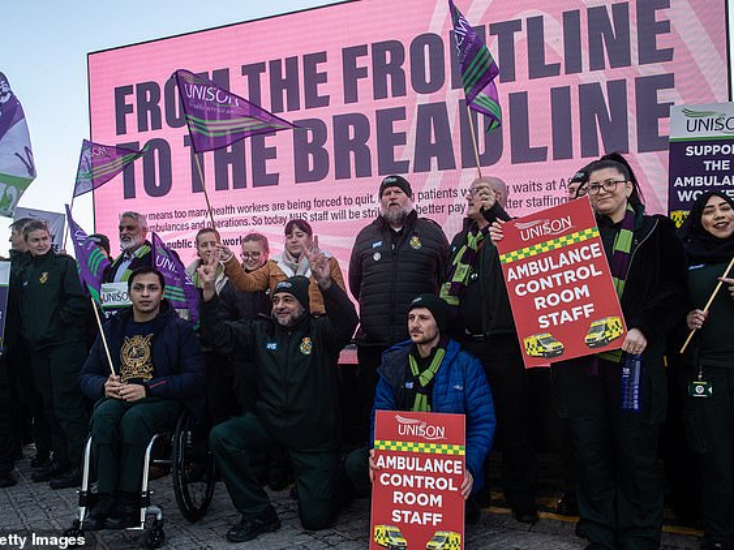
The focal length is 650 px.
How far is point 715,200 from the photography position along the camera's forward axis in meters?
3.33

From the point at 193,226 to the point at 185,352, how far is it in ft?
10.4

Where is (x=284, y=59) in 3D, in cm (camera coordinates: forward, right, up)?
(671, -85, 222)

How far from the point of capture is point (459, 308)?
3.93 meters

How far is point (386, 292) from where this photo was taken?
4.33 m

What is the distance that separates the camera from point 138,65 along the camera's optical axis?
7.44 m

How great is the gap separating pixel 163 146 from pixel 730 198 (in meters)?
5.80

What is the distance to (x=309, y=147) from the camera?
6573 mm

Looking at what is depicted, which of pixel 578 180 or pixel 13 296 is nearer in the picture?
pixel 578 180

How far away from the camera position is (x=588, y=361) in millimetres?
3245

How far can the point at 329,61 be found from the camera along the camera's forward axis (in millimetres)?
6504

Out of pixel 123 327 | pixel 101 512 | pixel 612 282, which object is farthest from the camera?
pixel 123 327

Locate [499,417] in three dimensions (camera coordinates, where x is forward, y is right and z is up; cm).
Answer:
(385, 79, -85)

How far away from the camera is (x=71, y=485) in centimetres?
506

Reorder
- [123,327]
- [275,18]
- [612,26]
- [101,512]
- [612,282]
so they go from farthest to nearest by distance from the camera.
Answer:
[275,18] → [612,26] → [123,327] → [101,512] → [612,282]

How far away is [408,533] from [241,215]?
4356mm

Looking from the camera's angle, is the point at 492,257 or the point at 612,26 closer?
the point at 492,257

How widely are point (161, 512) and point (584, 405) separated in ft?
8.08

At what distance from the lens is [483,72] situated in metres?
4.45

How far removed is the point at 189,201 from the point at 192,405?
3.52m

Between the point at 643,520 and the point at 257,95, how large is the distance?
17.8ft

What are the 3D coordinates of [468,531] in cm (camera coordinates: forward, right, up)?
(379, 60, -150)

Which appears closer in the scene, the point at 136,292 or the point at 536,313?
the point at 536,313
